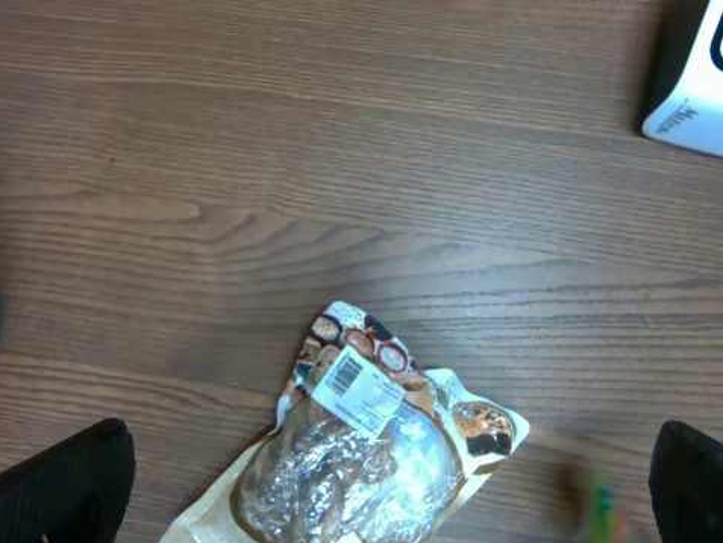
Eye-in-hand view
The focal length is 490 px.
the snack pouch forward offset from the jaw tips along the gripper's pointing direction	15.4 centimeters
lateral correction for the white barcode sticker	left
forward gripper travel left to the white barcode sticker	17.2 centimeters
